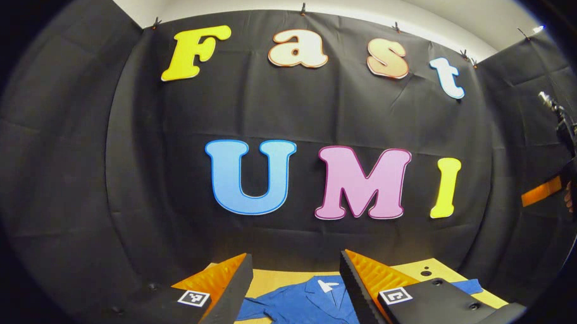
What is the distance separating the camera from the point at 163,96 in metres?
0.721

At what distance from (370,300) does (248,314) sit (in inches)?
24.00

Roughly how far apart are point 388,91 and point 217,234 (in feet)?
3.051

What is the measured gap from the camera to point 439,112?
0.651m

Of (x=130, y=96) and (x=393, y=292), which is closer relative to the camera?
(x=393, y=292)

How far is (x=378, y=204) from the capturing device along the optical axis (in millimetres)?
681

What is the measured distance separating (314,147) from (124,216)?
2.711 feet

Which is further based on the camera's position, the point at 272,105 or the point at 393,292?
the point at 272,105

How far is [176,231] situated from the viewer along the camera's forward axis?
0.749m

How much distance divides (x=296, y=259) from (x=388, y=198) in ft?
1.488

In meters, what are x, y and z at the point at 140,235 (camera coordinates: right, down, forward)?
(-0.639, 0.354, 0.643)

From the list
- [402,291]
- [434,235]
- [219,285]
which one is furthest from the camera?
[434,235]

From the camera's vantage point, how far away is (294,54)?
0.685 metres

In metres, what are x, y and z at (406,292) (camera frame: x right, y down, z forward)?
(0.054, 0.068, 0.062)

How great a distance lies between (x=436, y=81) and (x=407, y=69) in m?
0.160

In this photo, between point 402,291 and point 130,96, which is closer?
point 402,291

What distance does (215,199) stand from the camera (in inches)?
28.75

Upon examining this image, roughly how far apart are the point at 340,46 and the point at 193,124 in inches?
26.80

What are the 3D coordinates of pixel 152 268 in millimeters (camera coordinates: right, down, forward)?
(-619, 537, 632)

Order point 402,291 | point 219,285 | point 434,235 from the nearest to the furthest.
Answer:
point 402,291
point 219,285
point 434,235

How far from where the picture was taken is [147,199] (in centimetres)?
71.6

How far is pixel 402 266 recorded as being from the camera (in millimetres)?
686

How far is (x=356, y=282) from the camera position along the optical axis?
91 mm
